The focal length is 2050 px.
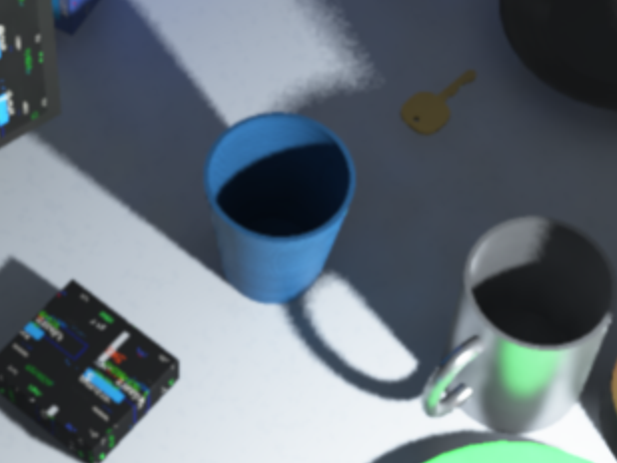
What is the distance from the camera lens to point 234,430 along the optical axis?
1179mm

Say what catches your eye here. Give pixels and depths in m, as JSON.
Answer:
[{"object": "cup", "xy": [276, 198], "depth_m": 1.229}]

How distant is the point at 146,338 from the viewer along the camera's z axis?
1.174 m

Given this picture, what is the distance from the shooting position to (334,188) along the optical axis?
1.184 m

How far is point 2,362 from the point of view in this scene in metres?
1.161

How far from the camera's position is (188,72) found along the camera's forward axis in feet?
4.260

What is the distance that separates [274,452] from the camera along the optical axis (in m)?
1.174
